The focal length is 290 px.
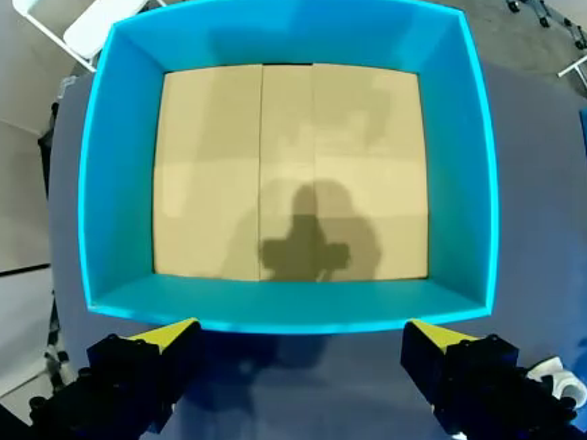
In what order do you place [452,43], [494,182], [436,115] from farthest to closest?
1. [436,115]
2. [452,43]
3. [494,182]

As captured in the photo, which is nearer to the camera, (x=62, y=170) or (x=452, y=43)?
(x=452, y=43)

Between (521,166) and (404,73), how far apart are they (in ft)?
0.766

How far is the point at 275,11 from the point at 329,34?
0.229 ft

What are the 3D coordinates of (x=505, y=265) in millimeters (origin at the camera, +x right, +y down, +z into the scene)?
(313, 69, 335)

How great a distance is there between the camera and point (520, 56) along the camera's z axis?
3.543 feet

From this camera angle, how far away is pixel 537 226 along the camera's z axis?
0.332m

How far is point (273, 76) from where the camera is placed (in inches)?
13.24

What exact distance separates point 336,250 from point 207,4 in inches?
12.08

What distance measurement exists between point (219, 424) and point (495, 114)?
641mm

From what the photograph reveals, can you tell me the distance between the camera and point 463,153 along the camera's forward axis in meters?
0.240

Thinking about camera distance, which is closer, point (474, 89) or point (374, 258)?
point (474, 89)

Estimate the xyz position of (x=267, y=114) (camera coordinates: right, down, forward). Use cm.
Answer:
(-3.3, -13.1, 33.8)

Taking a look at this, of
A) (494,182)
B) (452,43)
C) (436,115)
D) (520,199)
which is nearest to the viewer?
(494,182)

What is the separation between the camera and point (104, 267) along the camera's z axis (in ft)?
0.779

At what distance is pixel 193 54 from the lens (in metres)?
0.302

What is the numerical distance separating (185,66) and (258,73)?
0.339 ft

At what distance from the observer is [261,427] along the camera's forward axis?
0.349 metres

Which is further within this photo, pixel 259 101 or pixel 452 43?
pixel 259 101

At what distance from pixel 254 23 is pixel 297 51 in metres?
0.076

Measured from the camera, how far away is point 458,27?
20.1cm

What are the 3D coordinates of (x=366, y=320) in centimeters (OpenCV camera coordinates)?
(5.6, 7.9, 20.8)

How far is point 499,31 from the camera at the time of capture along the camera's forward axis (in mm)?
1085
